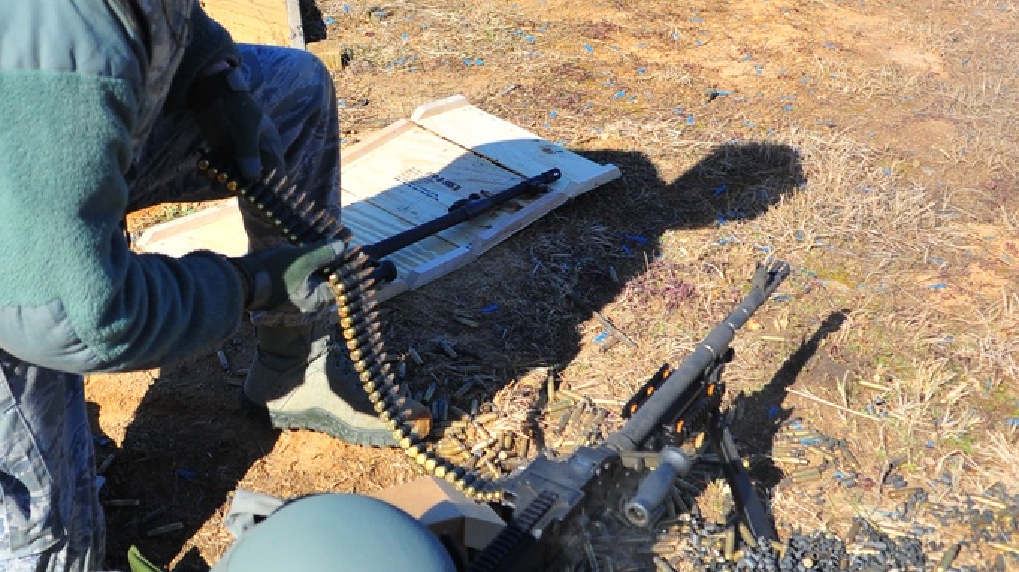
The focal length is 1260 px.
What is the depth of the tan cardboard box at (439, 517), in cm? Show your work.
Edges: (382, 489), (486, 546)
True span: about 31.5 cm
Span in pixels = sqrt((486 - 382)^2 + (546 - 489)^2) = 119 px
Depth = focal length * true span / span in pixels = 1260 * 31.5 / 119 = 333.5 cm
